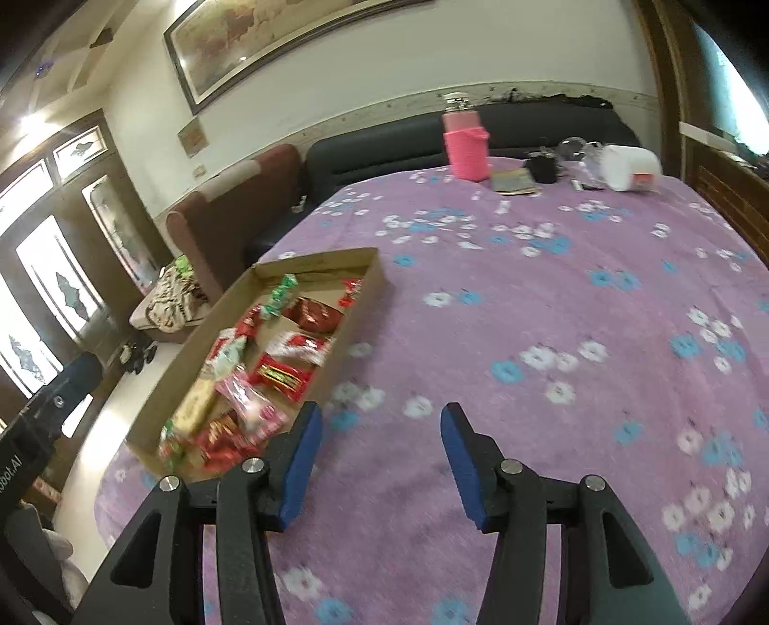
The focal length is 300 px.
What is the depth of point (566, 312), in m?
0.227
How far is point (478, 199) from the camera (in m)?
0.434
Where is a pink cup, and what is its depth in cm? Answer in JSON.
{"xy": [468, 144], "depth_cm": 45.7}
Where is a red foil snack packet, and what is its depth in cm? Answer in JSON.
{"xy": [316, 318], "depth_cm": 28.2}
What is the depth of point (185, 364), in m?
0.301
